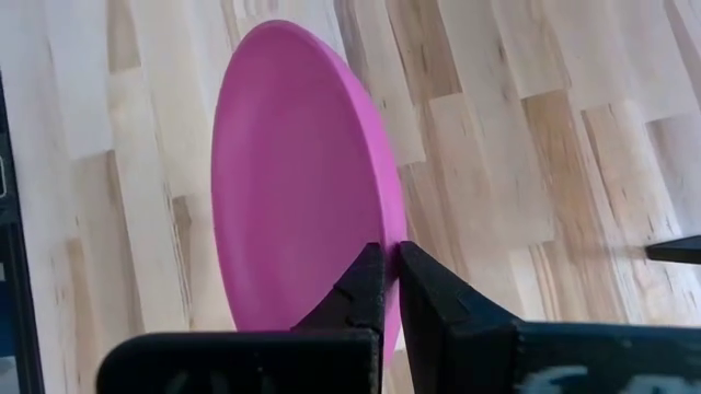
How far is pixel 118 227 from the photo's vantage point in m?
0.308

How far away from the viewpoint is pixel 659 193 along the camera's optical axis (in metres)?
0.281

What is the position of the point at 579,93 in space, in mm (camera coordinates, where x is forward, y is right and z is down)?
(292, 184, -87)

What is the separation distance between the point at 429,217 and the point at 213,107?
21.1 cm

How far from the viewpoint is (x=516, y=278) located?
283 mm

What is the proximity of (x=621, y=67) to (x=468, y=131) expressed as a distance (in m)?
0.138

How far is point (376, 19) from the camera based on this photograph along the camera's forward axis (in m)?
0.310

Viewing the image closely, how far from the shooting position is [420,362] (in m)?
0.077

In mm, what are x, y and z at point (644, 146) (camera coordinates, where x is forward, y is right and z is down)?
(285, 233, -42)

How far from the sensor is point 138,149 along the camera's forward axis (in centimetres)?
31.4

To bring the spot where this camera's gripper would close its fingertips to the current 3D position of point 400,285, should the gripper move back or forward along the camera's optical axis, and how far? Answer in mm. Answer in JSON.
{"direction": "back", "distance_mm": 17}

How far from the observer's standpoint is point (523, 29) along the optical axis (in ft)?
0.985

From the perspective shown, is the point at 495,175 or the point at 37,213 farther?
the point at 37,213

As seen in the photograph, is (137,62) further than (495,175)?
Yes

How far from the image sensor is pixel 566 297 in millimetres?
279

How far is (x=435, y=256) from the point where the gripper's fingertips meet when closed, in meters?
0.190

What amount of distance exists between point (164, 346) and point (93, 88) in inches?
15.05

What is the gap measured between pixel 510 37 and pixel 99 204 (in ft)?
1.270

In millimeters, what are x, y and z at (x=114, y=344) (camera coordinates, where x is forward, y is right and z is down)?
(299, -208, 125)

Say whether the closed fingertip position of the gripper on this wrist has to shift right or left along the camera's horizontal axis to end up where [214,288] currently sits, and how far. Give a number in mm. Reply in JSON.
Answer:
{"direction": "left", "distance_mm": 132}

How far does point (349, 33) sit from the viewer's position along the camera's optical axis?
31.0cm

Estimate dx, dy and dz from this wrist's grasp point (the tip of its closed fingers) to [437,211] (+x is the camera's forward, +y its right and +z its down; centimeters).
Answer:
(18.3, 5.5, -0.7)

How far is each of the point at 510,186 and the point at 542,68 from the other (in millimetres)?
104

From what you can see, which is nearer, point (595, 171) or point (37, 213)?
point (595, 171)

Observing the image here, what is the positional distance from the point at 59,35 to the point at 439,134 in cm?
36.4
